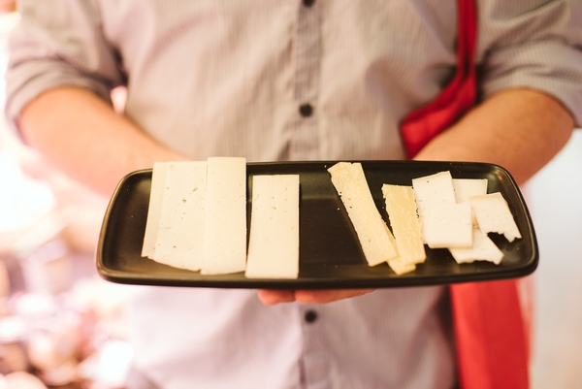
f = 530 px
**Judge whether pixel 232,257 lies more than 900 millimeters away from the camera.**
no

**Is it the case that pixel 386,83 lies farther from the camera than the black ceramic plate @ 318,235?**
yes

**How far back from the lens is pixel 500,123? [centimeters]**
44.0 centimeters

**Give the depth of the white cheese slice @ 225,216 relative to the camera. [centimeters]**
37.6 centimeters

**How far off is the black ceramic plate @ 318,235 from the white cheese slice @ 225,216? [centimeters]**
6.8 centimeters

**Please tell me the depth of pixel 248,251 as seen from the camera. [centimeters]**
36.0 centimeters

